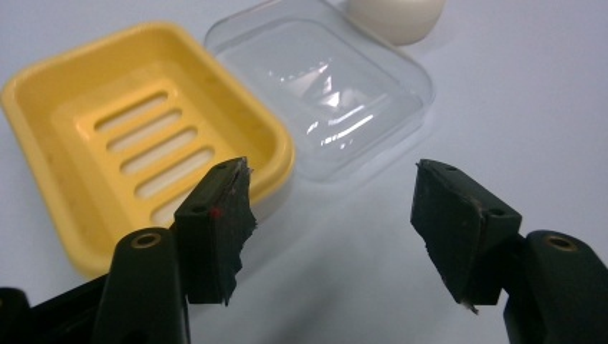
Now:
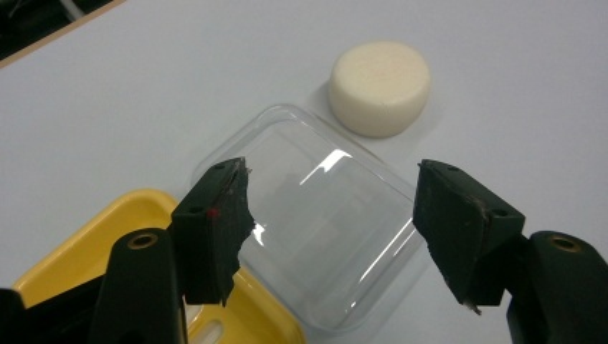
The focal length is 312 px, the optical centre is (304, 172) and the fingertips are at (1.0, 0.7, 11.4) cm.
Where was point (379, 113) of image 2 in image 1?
[396, 8]
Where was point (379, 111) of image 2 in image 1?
[397, 6]
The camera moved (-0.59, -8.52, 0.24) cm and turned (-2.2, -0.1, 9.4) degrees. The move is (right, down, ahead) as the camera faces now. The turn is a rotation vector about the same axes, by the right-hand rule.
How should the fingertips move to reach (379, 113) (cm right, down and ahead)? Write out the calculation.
In image 1: (396, 8)
Lens distortion: small
Corrected for the turn = (396, 8) rotated by (2.2, 0.1, -9.4) degrees = (369, -21)
Disparity in y = -21 - 113 = -134 px
Pixels from centre = -21 - 172 = -193 px
Depth = (focal length * move down - pixels from centre * move ahead) / disparity = (312 * (-8.52) - (-193) * 0.24) / (-134) = (-2658.24 - (-46.32)) / (-134) = -2611.92 / (-134) = 19.5 cm
Right of the camera = (x - centre x) * depth / focal length = (379 - 304) * 19.5 / 312 = 4.7 cm
Down from the camera = (y - centre y) * depth / focal length = (113 - 172) * 19.5 / 312 = -3.7 cm
From the fingertips = (right, down, depth) - fingertips = (4.7, -3.7, 19.5) - (1.0, 0.7, 11.4) = (3.7, -4.4, 8.1) cm
Between the fingers? no
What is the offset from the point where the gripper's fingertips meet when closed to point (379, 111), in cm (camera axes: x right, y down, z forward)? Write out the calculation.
In image 1: (397, 6)
Lens distortion: small
Corrected for the turn = (397, 6) rotated by (2.2, 0.1, -9.4) degrees = (370, -23)
Disparity in y = -23 - 111 = -134 px
Pixels from centre = -23 - 172 = -195 px
Depth = (focal length * move down - pixels from centre * move ahead) / disparity = (312 * (-8.52) - (-195) * 0.24) / (-134) = (-2658.24 - (-46.8)) / (-134) = -2611.44 / (-134) = 19.5 cm
Right of the camera = (x - centre x) * depth / focal length = (379 - 304) * 19.5 / 312 = 4.7 cm
Down from the camera = (y - centre y) * depth / focal length = (111 - 172) * 19.5 / 312 = -3.8 cm
From the fingertips = (right, down, depth) - fingertips = (4.7, -3.8, 19.5) - (1.0, 0.7, 11.4) = (3.7, -4.5, 8.1) cm
Between the fingers? no
